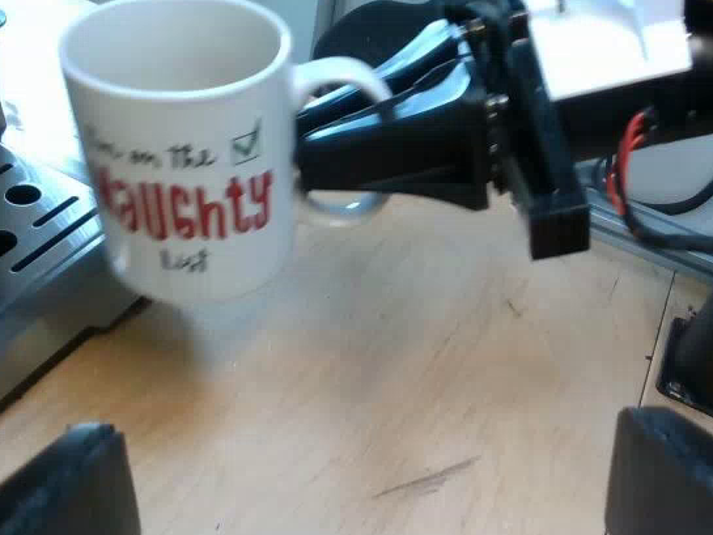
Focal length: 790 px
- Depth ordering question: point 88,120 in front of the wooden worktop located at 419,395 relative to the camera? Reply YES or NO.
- YES.
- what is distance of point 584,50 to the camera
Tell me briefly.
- Approximately 28.5 cm.
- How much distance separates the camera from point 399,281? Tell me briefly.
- 53.7 cm or so.
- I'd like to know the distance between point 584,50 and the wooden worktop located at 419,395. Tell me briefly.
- Roughly 23.8 cm.
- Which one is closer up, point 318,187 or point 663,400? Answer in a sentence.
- Point 318,187 is closer to the camera.
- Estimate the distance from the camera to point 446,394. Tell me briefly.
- Somewhere near 46.7 cm.
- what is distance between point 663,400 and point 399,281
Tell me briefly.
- Looks like 18.2 cm.
